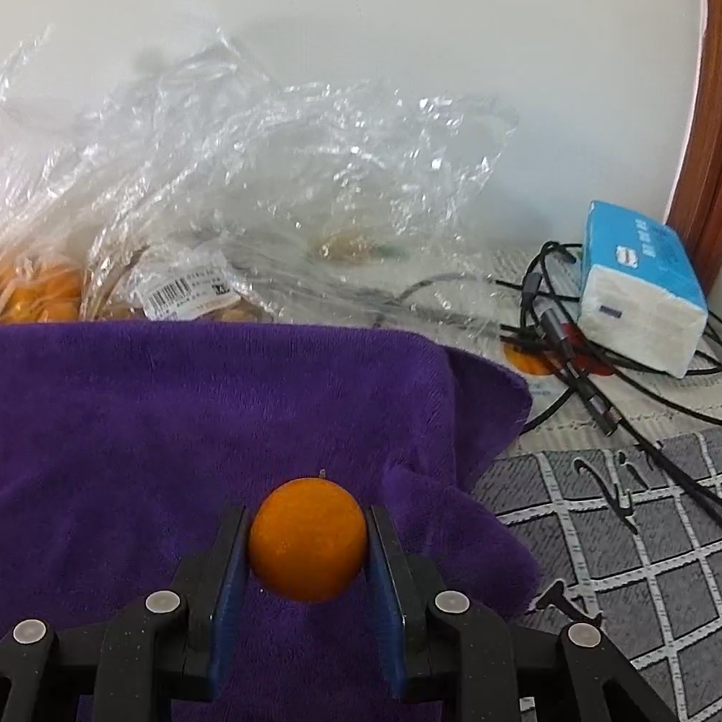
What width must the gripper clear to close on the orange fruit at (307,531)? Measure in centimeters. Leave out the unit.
2.9
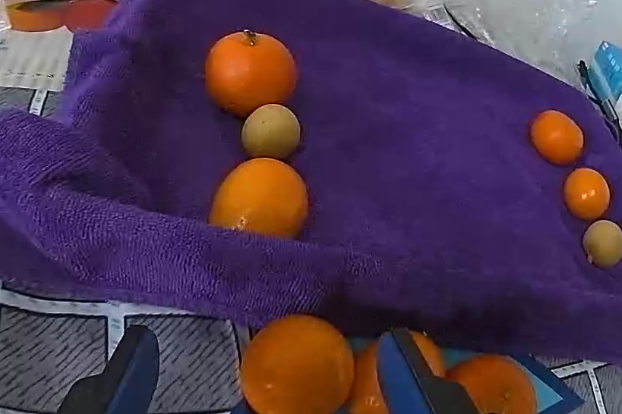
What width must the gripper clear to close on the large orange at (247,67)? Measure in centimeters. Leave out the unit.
4.1
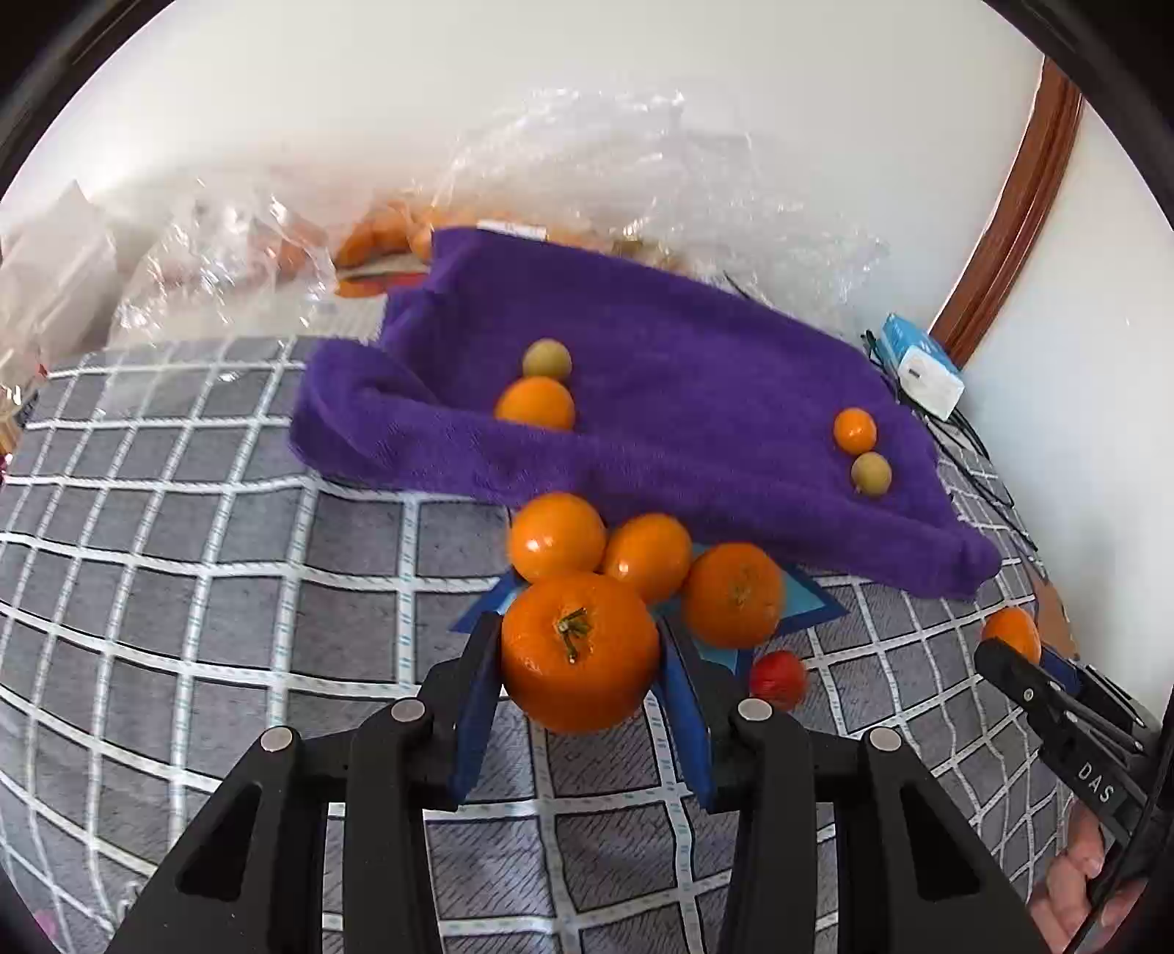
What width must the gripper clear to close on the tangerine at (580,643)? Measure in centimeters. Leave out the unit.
3.7
